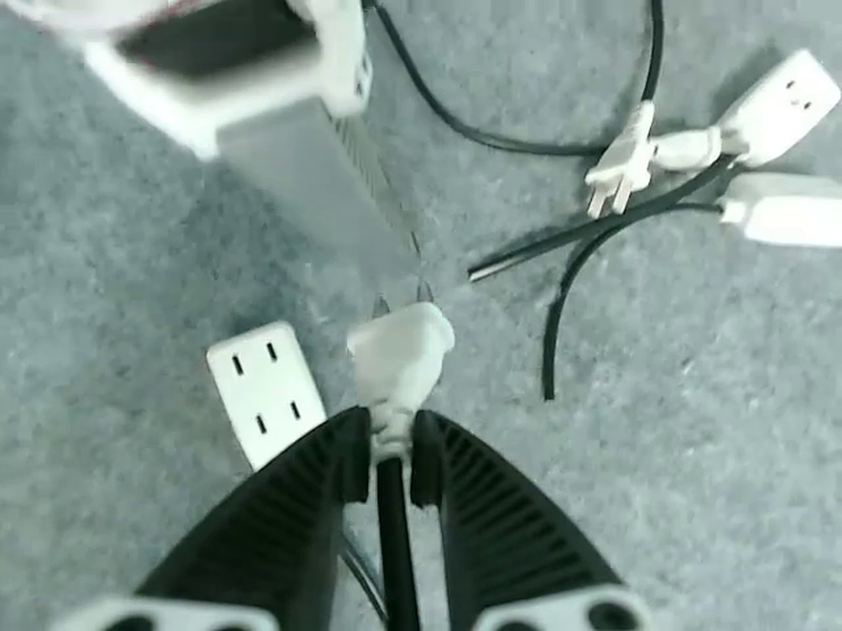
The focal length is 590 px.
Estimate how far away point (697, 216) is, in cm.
26.3
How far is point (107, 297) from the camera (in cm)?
21.1
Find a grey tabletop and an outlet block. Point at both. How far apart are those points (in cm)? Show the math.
Grey tabletop: pixel (120, 262), depth ≈ 21.4 cm
Outlet block: pixel (262, 387), depth ≈ 20.0 cm
Gap across the image ≈ 7.0 cm
Depth gap = 21.4 - 20.0 = 1.4 cm
Total distance = √(gap across the image² + depth gap²) = √(7.0² + 1.4²) = 7.1 cm
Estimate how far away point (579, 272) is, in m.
0.247
